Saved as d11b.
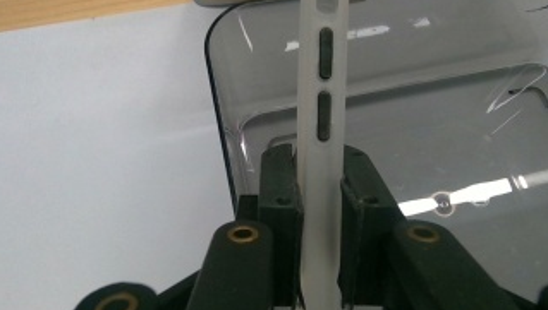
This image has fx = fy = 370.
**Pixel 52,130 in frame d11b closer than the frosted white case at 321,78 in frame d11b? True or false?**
False

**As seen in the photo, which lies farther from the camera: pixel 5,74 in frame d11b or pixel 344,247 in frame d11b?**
Pixel 5,74 in frame d11b

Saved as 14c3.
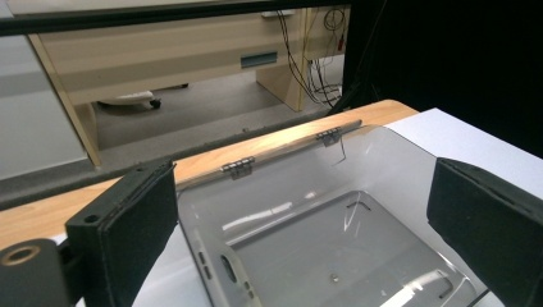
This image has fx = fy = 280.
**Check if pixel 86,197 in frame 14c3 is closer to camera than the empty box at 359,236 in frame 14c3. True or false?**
False

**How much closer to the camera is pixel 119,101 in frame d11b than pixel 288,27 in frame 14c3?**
45.7 in

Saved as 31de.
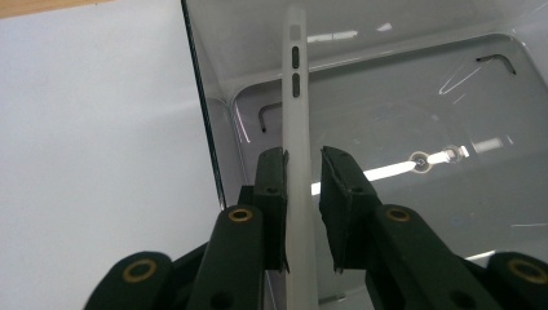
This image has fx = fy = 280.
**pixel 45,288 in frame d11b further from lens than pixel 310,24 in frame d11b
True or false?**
True

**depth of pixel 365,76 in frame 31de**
7.9 in

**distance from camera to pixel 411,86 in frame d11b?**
9.8 in

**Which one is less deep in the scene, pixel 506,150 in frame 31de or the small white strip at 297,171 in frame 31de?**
The small white strip at 297,171 in frame 31de

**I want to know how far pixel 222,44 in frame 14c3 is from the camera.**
51.3 in

